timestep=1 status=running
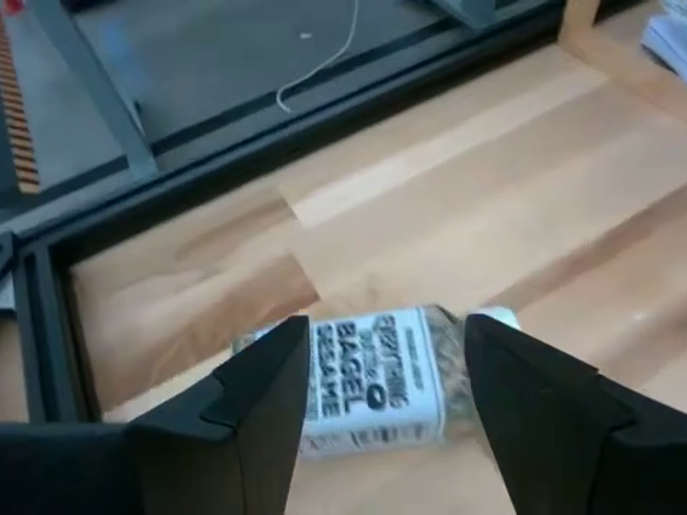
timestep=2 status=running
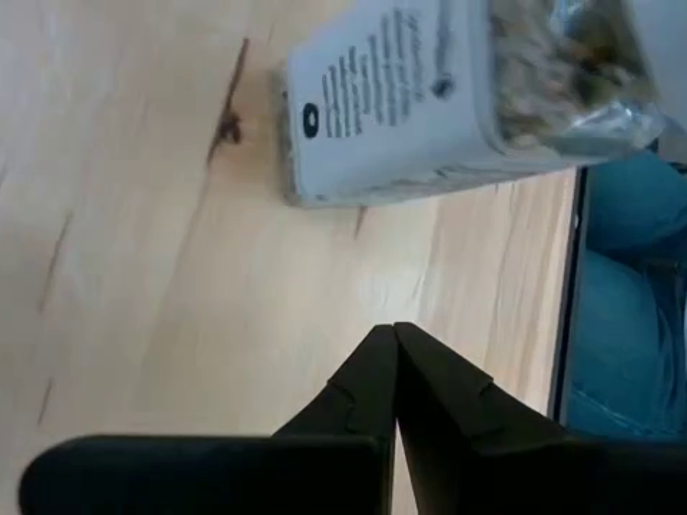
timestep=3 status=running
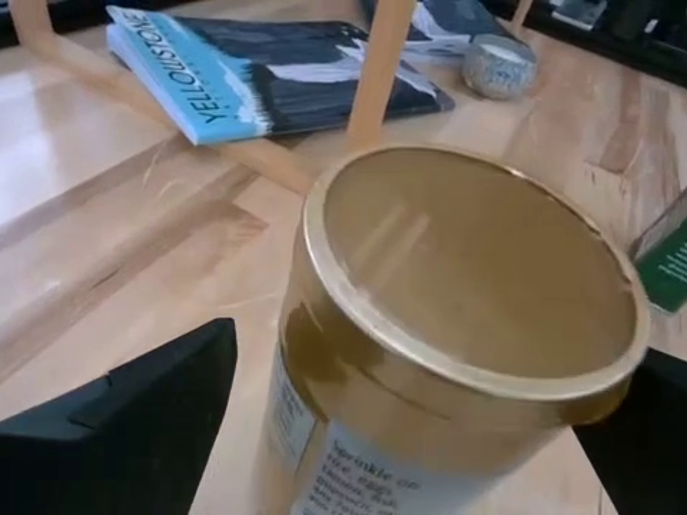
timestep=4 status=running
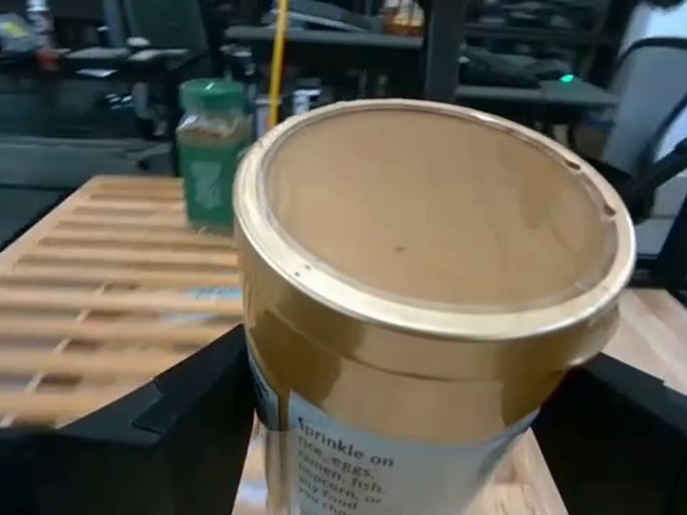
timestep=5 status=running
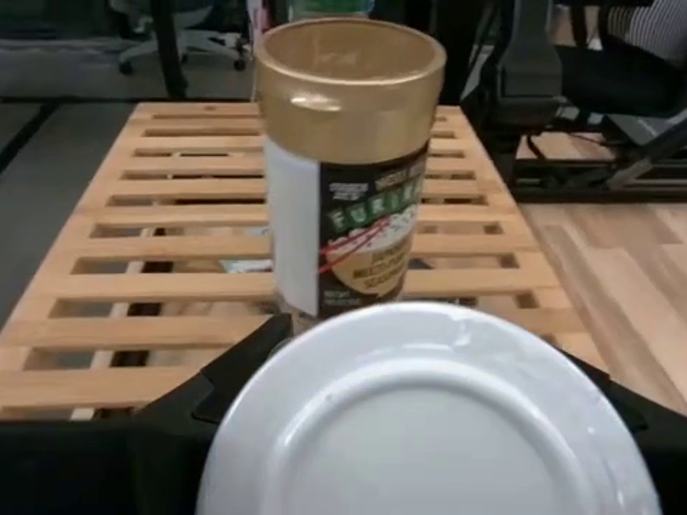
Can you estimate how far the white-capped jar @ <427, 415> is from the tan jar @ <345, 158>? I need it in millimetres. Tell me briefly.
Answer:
Best guess: 92 mm.
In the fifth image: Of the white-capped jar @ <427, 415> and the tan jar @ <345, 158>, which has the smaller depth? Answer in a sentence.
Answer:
The white-capped jar is the nearer one.
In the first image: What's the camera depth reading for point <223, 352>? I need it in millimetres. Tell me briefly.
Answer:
Roughly 234 mm.
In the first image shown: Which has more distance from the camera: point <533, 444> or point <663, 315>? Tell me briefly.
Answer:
Farther: point <663, 315>
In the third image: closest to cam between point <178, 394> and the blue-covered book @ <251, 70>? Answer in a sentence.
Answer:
Pretty sure it's point <178, 394>.
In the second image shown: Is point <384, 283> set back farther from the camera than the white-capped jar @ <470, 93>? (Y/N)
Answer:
Y
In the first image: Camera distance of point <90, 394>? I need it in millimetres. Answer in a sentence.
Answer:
It's 226 mm away.
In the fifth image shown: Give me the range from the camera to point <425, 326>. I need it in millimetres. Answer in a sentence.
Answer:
That's 64 mm.
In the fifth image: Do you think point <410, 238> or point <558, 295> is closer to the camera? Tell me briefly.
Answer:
Should be point <410, 238>.
